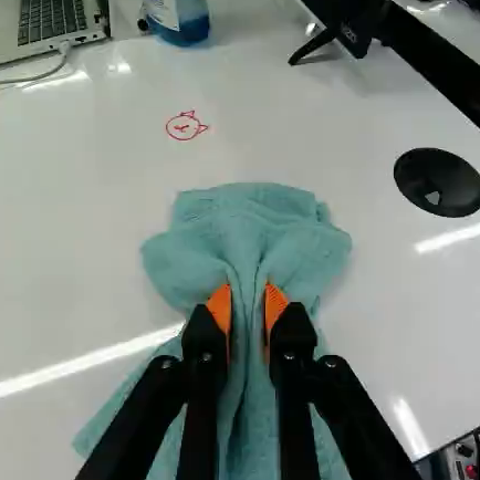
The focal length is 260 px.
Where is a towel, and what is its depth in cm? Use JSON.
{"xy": [246, 233], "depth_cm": 21.6}
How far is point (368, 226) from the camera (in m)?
0.246
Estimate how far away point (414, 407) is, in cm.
18.1
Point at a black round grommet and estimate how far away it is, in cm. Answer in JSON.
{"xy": [440, 181], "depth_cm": 26.6}
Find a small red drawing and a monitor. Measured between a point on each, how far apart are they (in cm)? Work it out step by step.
Small red drawing: pixel (185, 127), depth ≈ 30.8 cm
Monitor: pixel (357, 13), depth ≈ 27.4 cm
Offset in the image plane ≈ 21.7 cm
Depth offset = 30.8 - 27.4 = 3.4 cm
Distance = sqrt(offset in the image plane^2 + depth offset^2) = sqrt(21.7^2 + 3.4^2) = 22.0 cm
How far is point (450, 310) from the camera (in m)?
0.211
